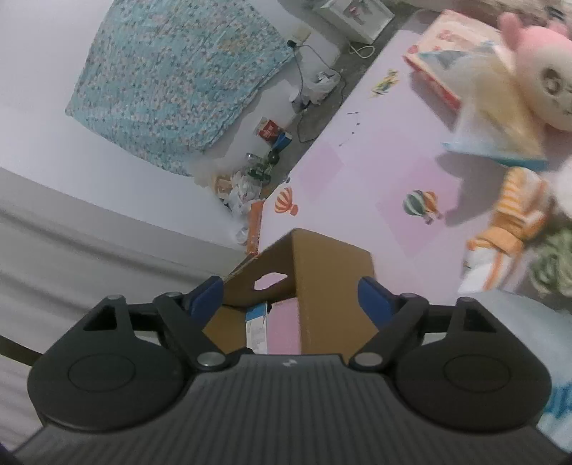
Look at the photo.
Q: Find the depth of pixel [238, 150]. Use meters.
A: about 1.743 m
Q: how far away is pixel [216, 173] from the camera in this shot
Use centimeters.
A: about 185.0 cm
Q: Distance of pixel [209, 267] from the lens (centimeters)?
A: about 172.1 cm
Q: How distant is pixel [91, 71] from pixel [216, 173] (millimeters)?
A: about 1226 mm
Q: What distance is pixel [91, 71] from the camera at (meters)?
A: about 1.144 m
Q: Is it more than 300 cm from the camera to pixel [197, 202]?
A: no
